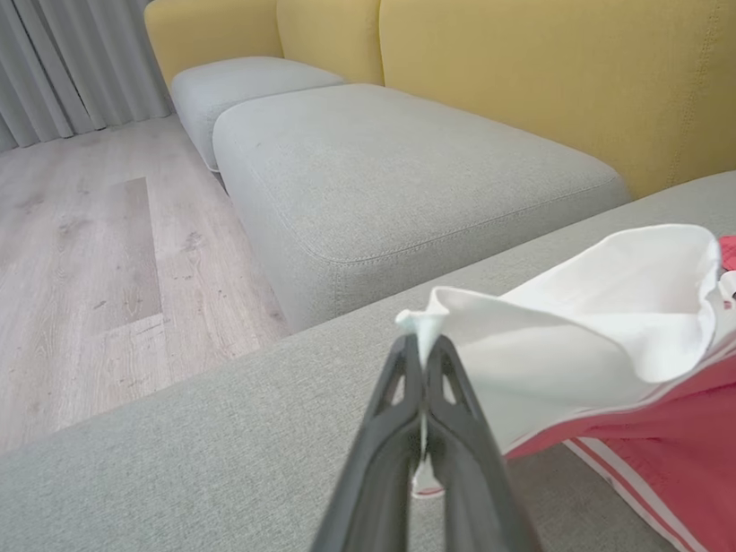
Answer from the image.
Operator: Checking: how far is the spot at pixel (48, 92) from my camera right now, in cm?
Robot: 292.5 cm
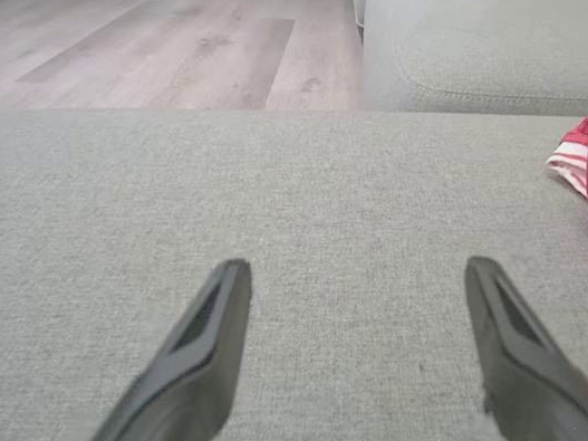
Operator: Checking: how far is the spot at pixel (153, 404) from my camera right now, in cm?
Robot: 7.3 cm
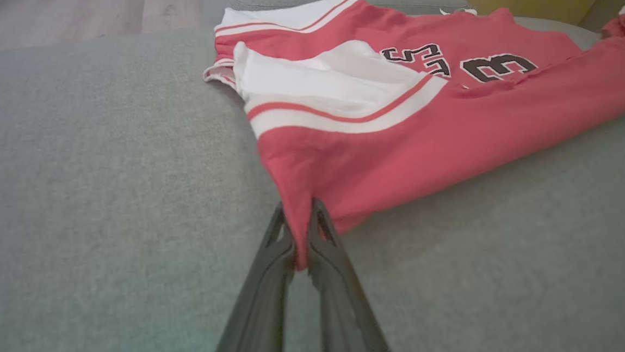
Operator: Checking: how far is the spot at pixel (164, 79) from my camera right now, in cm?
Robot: 19.5 cm
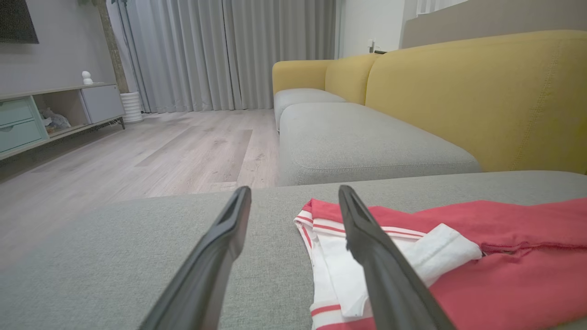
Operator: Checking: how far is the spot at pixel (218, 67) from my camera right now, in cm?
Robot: 324.2 cm
